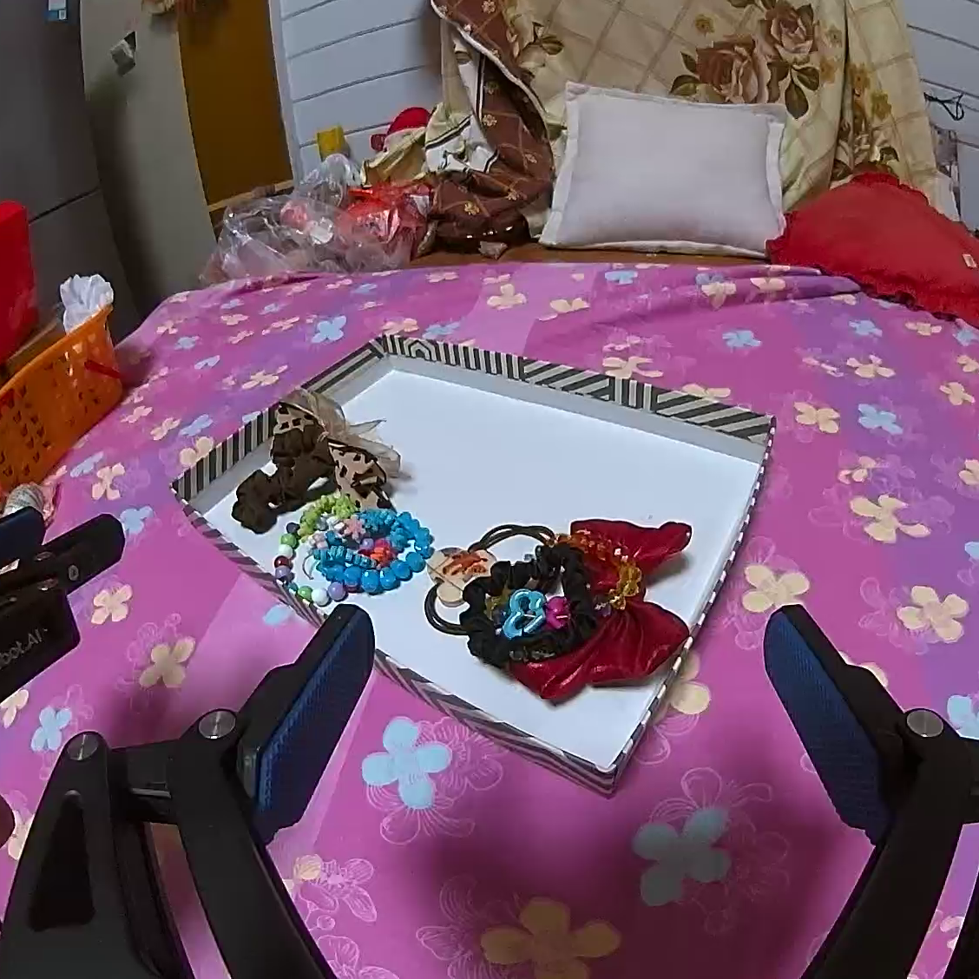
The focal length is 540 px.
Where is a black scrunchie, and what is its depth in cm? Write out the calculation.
Position in the image: (554, 561)
Edge pixels: (479, 658), (558, 544)
Apparent size = √((558 − 479)² + (658 − 544)²) = 139 px
Real size ≈ 6.3 cm
Depth = focal length × real size / apparent size = 540 × 6.3 / 139 = 24.5 cm
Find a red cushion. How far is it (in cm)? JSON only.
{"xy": [877, 233], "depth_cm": 59.4}
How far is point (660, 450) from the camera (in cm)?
33.8
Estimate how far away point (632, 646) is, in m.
0.21
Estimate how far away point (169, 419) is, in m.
0.45
